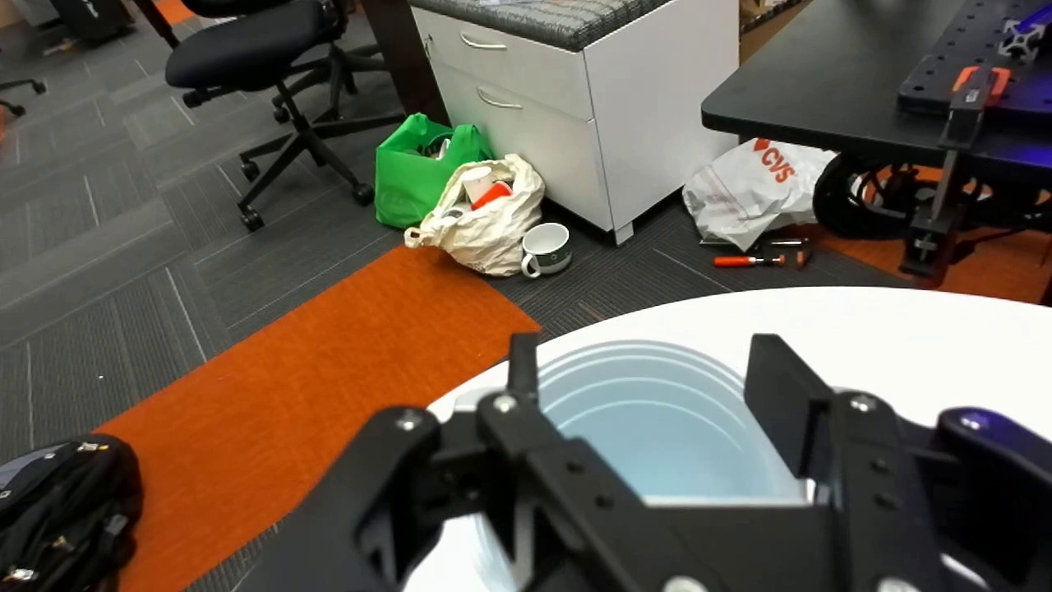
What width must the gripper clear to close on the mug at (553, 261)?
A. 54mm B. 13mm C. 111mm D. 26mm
C
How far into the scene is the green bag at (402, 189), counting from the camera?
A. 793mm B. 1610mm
B
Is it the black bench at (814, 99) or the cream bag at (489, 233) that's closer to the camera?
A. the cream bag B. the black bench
B
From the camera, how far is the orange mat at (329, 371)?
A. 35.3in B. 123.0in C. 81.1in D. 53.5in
D
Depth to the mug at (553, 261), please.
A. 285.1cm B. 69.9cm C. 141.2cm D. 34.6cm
C
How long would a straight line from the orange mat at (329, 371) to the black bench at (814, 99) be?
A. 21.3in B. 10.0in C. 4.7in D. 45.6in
D
